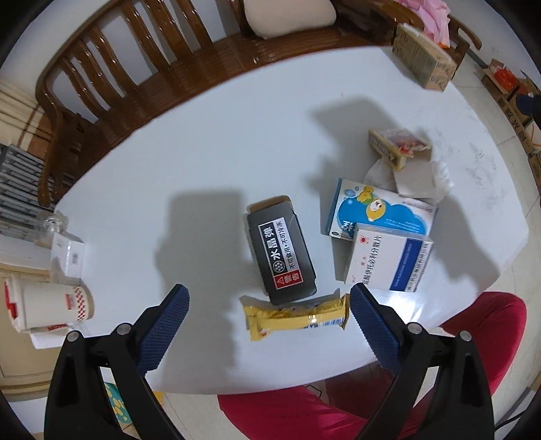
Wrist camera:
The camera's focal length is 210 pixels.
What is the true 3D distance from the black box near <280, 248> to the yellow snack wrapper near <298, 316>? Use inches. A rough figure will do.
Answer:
3 inches
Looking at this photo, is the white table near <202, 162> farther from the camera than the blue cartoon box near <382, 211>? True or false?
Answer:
True
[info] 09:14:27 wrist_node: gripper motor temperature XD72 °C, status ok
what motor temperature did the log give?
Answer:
XD72 °C
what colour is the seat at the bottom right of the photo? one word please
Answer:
red
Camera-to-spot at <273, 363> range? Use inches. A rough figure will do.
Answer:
8 inches
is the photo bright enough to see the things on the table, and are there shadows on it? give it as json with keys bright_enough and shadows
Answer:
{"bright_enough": true, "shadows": true}
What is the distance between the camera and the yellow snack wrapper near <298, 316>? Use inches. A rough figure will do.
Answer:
7 inches
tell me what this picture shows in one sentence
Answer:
a white table seen from above with a few small packages on it, wooden and red seats around it, and a black gripper at the bottom edge.
